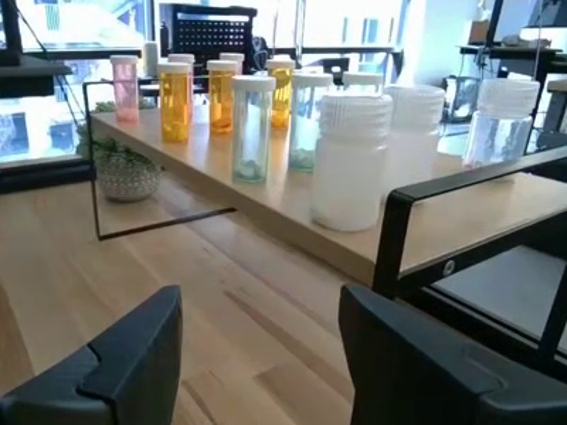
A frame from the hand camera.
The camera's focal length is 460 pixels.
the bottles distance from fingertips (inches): 7.1
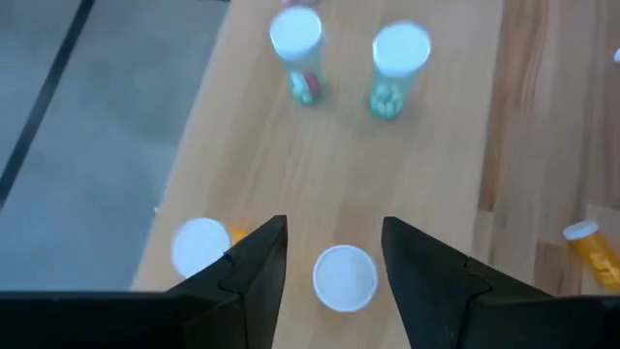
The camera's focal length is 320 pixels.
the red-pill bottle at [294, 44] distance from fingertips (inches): 3.8
